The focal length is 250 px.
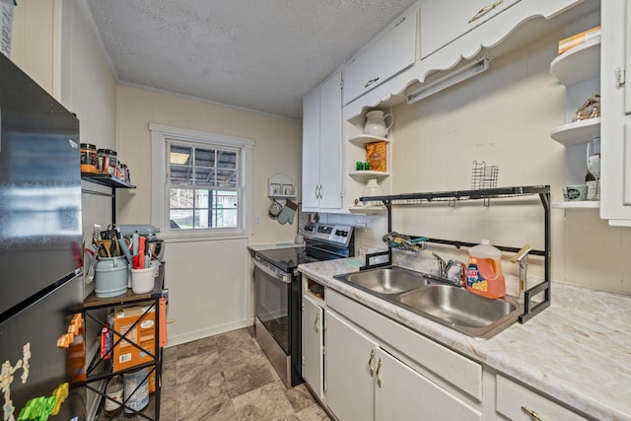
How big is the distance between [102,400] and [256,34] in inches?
102

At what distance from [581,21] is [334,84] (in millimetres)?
1417

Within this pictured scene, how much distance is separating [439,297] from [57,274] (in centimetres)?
158

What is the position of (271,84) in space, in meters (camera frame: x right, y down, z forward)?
(-0.40, -1.14, 2.24)

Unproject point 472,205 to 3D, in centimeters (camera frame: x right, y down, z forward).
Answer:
(89, -3, 141)

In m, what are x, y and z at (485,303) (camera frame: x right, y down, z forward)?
(0.82, 0.45, 1.20)

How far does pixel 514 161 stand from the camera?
124 cm

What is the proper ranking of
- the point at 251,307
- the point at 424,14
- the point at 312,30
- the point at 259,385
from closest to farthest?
the point at 424,14
the point at 312,30
the point at 259,385
the point at 251,307

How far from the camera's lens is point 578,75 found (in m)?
0.98

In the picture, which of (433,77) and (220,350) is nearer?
(433,77)

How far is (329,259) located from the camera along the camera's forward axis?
2137mm

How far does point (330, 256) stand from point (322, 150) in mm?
954

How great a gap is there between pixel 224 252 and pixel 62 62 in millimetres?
1947

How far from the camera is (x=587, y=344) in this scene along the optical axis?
77 cm

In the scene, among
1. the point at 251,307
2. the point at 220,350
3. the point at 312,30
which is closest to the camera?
the point at 312,30

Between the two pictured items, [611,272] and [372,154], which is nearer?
[611,272]

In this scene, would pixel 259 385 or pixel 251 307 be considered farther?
pixel 251 307

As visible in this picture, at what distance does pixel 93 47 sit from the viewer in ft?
5.05

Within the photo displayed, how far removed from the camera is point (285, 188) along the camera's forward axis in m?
3.02

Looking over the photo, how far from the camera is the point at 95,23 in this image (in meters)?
1.50

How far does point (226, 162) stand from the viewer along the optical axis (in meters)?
2.80

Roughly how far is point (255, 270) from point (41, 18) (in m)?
2.27

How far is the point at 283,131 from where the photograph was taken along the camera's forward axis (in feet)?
10.0
